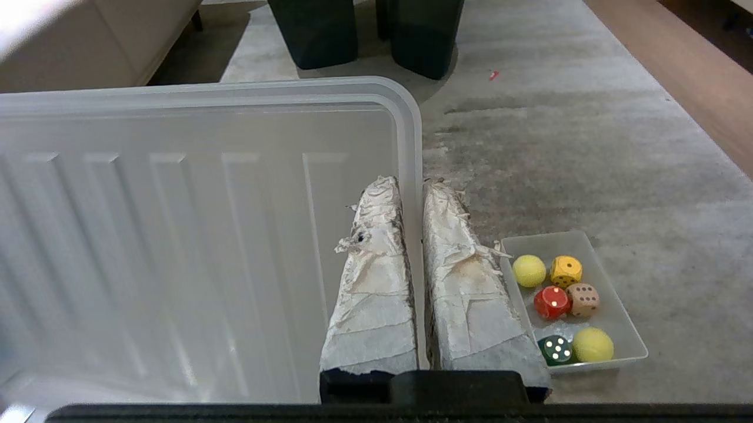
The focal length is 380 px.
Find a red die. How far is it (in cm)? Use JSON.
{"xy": [550, 300], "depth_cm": 72.7}
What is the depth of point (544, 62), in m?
1.37
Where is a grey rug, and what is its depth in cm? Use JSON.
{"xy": [566, 141], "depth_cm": 109.3}
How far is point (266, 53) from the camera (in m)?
1.54
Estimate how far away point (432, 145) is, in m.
1.11
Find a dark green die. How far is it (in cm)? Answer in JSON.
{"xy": [555, 347], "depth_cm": 67.0}
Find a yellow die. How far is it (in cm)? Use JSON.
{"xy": [566, 272], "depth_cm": 76.2}
